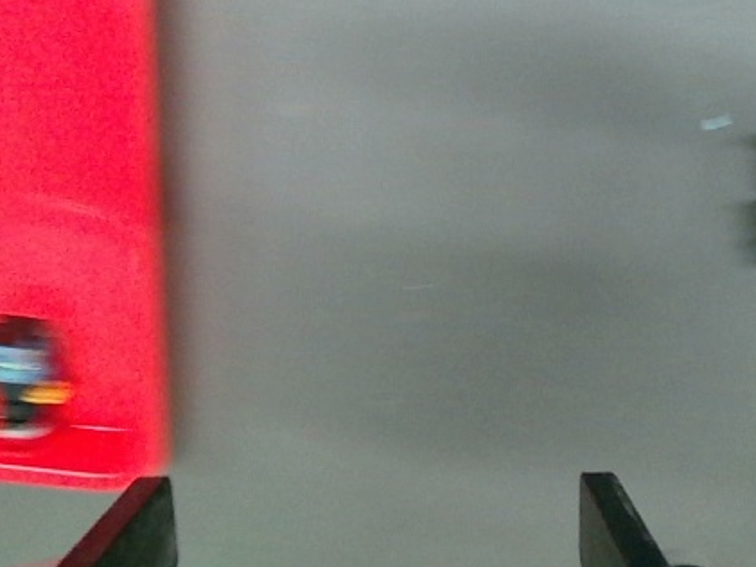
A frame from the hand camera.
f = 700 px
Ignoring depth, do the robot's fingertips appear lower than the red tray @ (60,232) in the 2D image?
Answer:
Yes.
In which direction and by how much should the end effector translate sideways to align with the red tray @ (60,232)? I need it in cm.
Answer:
For the red tray @ (60,232): 18.2 cm left.
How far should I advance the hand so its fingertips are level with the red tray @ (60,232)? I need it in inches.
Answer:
That'd be 8.2 in.
